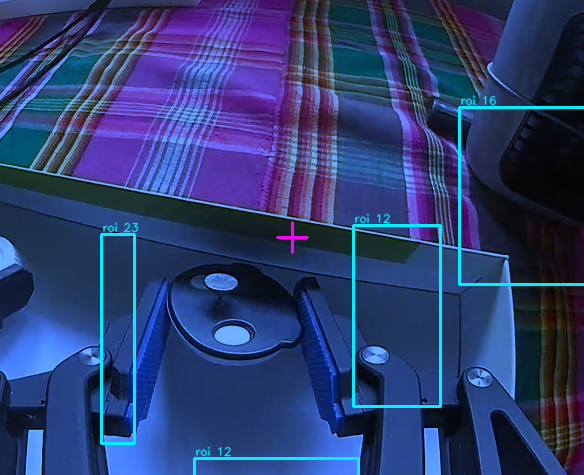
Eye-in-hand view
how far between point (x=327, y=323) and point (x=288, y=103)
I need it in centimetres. The 3D distance between point (x=327, y=323) and point (x=288, y=103) comes to 13.2cm.
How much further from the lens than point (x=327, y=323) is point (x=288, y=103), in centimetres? Point (x=288, y=103) sits deeper in the scene than point (x=327, y=323), by 9.0cm.
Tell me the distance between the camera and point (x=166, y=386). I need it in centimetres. From where the picture was taken, point (x=166, y=386) is about 11.4cm away.
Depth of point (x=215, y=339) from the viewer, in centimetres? Point (x=215, y=339) is at a depth of 9.6cm.
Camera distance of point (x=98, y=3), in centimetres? The distance between the lens and point (x=98, y=3) is 21.2cm.
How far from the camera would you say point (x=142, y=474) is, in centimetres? Point (x=142, y=474) appears at a camera distance of 9.8cm.
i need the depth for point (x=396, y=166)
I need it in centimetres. The depth at point (x=396, y=166) is 17.7cm.
